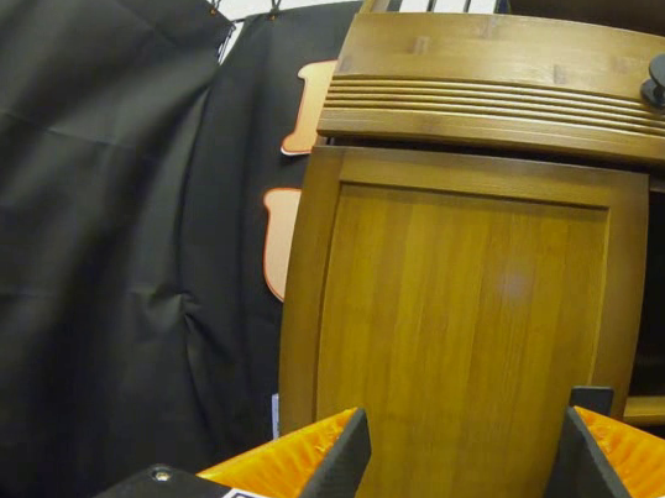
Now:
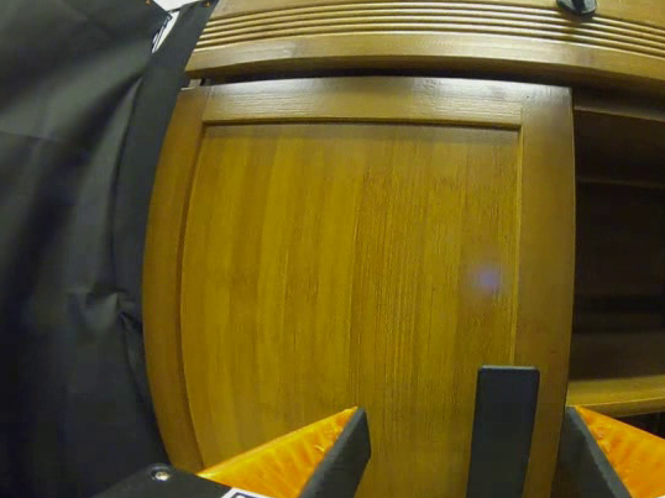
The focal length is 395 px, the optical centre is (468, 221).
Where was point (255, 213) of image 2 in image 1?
[393, 265]
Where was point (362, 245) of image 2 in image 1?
[485, 296]
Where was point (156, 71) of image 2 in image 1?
[223, 81]
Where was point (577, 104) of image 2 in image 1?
[652, 187]
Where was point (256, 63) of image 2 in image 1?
[387, 133]
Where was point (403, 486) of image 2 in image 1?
[493, 476]
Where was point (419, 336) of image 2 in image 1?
[523, 364]
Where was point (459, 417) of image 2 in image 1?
[545, 423]
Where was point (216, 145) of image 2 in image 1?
[355, 203]
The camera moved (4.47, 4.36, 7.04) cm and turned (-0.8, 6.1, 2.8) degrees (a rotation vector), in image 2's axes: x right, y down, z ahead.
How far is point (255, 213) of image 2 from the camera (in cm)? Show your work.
Same point in image 1: (393, 265)
Lens distortion: too large to triangulate
Depth ≈ 21.8 cm
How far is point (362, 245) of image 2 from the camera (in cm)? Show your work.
Same point in image 1: (485, 296)
Lens distortion: too large to triangulate
Depth ≈ 21.9 cm
